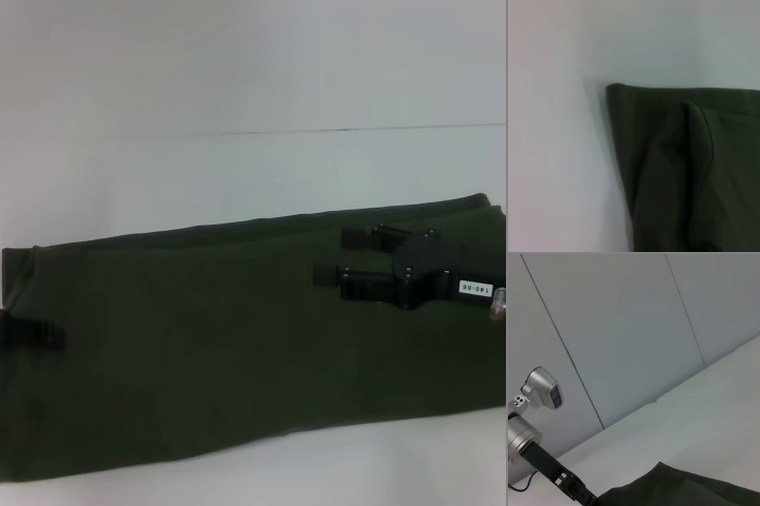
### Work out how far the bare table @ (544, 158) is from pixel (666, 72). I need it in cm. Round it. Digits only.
12

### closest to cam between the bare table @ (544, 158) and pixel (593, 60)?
bare table @ (544, 158)

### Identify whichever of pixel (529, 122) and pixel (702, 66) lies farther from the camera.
pixel (702, 66)

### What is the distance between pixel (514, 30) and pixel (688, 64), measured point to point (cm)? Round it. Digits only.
14

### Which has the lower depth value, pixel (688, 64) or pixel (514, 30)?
pixel (514, 30)

